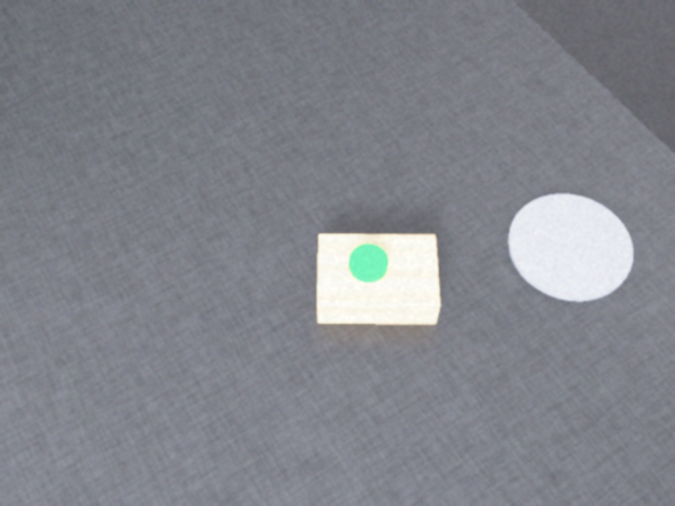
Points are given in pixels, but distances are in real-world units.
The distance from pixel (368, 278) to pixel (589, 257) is 16.2cm.
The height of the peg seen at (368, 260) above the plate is 0.7cm.
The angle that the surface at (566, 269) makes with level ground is 0 degrees.
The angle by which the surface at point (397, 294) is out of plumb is 90 degrees.
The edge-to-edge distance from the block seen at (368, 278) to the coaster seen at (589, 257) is 5.6cm.
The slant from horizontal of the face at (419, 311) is 89 degrees.
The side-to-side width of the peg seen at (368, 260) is 2.7cm.
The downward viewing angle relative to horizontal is 59 degrees.
